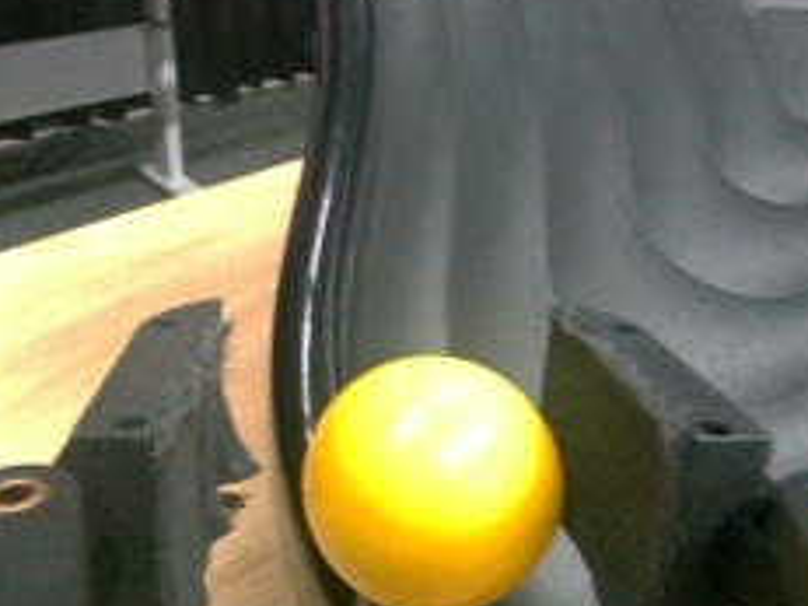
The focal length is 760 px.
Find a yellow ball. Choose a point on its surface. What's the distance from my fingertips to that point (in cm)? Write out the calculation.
Where the fingertips would meet: pixel (379, 391), depth ≈ 11.4 cm
Yellow ball: pixel (431, 460), depth ≈ 8.3 cm
Ahead = object depth - fingertip depth = 8.3 - 11.4 = -3.1 cm
Right of the fingertips ≈ 0.3 cm
Down from the fingertips ≈ 0.6 cm
Total distance = sqrt(ahead^2 + right^2 + down^2) = sqrt((-3.1)^2 + 0.3^2 + 0.6^2) = 3.2 cm
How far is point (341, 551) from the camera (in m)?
0.085
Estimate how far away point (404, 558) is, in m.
0.082
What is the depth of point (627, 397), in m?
0.080
